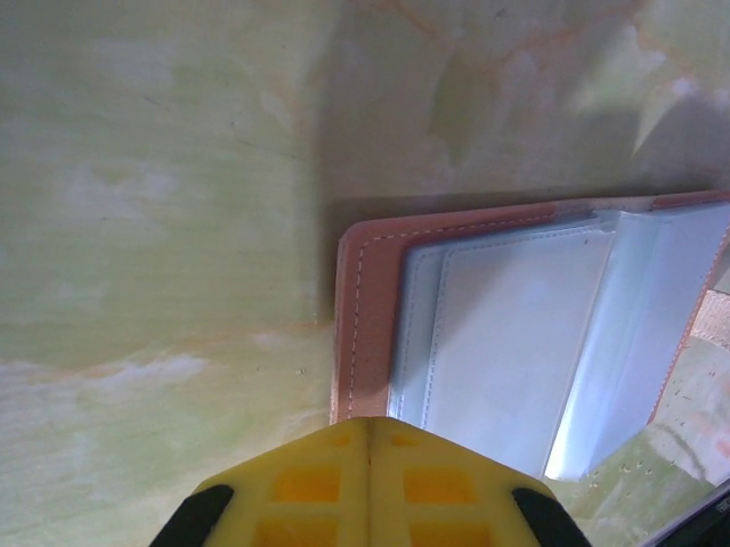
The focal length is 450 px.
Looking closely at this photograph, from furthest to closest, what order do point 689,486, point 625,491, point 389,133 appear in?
point 689,486
point 625,491
point 389,133

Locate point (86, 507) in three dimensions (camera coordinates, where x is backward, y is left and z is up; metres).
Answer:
(-0.080, 0.050, -0.042)

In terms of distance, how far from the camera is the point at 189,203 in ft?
0.227

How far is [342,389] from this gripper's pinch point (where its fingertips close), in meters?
0.008

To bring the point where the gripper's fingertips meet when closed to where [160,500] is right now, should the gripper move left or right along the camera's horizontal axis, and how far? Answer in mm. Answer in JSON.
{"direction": "left", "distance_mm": 41}

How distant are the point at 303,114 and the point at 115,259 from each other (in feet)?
0.121

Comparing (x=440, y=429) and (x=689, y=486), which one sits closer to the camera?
(x=440, y=429)

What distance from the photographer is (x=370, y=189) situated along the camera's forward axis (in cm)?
8.5

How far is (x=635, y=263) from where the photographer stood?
0.411ft

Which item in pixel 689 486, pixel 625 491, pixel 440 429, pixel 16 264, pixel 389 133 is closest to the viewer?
pixel 16 264

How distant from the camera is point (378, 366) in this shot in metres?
0.094

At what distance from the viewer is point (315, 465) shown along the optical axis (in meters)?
0.071

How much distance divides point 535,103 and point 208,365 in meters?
0.087

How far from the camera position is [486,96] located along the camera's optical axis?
0.298 feet

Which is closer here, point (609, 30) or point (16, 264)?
point (16, 264)

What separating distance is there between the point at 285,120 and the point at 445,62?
3.3 centimetres

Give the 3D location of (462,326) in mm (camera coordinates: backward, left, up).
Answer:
(-99, -21, -12)

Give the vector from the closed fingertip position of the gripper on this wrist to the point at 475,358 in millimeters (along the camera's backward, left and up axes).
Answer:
(-10, -25, 10)

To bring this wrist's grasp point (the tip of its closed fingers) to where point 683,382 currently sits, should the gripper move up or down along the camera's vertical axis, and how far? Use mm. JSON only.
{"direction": "down", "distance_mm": 24}

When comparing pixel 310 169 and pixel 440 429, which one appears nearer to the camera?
pixel 310 169

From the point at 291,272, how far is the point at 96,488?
5.2 cm

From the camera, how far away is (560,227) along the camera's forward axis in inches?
4.09

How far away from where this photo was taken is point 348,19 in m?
0.071

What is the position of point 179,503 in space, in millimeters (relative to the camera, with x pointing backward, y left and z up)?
(-90, 37, -46)

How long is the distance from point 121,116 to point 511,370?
3.96 inches

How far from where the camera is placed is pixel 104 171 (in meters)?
0.062

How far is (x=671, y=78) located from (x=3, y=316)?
158 mm
